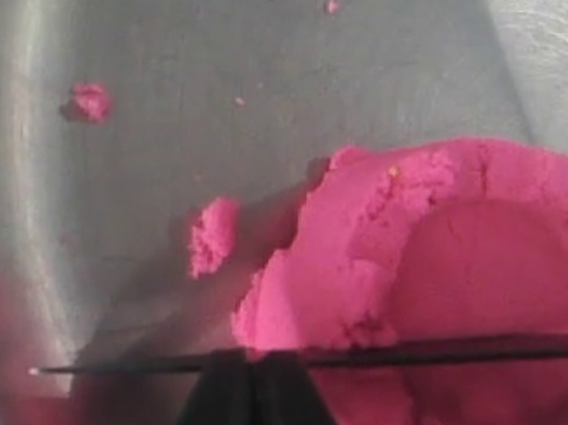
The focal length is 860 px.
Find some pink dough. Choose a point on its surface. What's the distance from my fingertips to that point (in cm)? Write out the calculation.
Where the fingertips would meet: at (255, 414), depth ≈ 12.0 cm
Pink dough: at (213, 234), depth ≈ 15.8 cm
Ahead = object depth - fingertip depth = 15.8 - 12.0 = 3.8 cm
Right of the fingertips ≈ -0.7 cm
Down from the fingertips ≈ -2.3 cm
Straight-line distance = √(ahead² + right² + down²) = √(3.8² + (-0.7)² + (-2.3)²) = 4.5 cm
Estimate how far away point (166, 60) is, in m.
0.16
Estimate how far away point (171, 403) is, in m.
0.15
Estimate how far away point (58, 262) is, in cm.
14.7
